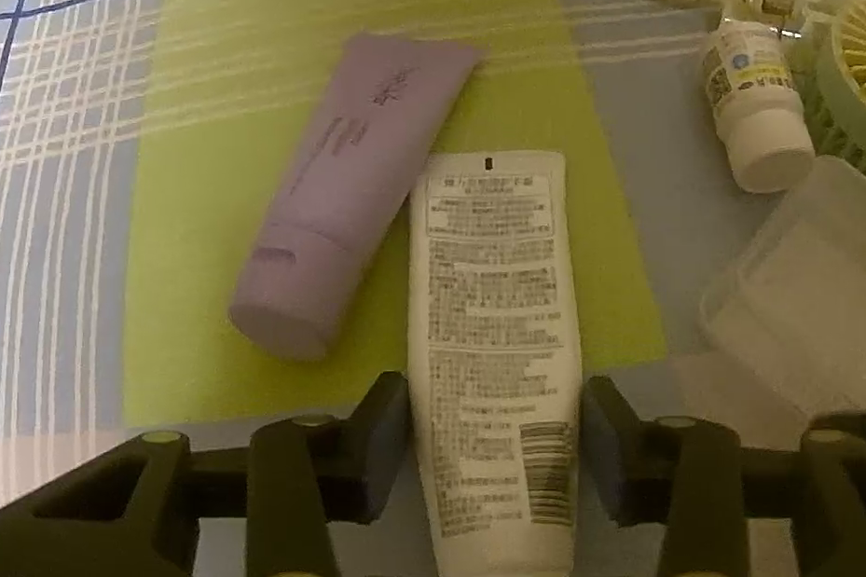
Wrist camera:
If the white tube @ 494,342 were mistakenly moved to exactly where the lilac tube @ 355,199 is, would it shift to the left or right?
Left.
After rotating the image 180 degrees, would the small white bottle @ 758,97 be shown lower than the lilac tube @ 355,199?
Yes.
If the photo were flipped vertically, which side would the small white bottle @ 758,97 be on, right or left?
Right.
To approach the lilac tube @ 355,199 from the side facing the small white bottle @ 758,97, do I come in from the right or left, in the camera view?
Right.
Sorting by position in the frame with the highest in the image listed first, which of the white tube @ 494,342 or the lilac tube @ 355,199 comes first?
The lilac tube.
